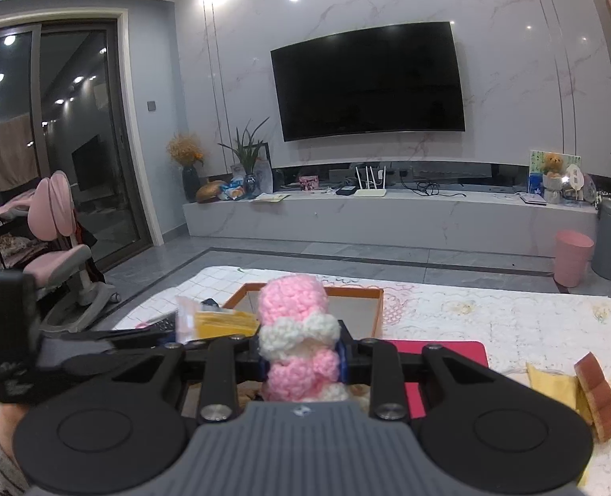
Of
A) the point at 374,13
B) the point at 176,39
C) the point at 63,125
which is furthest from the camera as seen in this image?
the point at 176,39

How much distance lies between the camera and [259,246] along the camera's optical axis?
2097 millimetres

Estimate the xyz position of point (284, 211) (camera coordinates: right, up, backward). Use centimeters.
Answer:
(-14.2, 25.1, -202.6)

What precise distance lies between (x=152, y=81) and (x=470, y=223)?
2800 millimetres

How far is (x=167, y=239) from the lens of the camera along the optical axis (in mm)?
2562

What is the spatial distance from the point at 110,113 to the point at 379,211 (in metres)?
2.39

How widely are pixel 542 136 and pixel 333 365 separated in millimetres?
1991

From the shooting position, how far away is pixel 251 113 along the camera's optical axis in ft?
6.98

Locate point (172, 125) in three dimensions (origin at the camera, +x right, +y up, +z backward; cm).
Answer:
(-124.4, 116.0, -244.2)

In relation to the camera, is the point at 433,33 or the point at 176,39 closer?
the point at 433,33

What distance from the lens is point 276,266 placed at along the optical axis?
1750mm

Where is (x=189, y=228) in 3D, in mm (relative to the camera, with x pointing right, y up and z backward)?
(-1041, 182, -2557)

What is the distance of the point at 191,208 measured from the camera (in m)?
2.44

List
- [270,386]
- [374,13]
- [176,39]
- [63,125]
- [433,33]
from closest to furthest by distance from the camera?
[270,386], [433,33], [374,13], [63,125], [176,39]

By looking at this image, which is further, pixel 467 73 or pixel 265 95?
pixel 265 95

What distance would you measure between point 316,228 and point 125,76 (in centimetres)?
213.8

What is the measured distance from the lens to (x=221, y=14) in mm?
1872

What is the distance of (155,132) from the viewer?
2.32m

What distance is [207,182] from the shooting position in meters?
2.54

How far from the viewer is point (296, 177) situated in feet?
7.24

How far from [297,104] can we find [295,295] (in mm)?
1969

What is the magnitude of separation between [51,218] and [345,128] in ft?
6.12

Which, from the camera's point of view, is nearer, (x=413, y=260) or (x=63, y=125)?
(x=413, y=260)
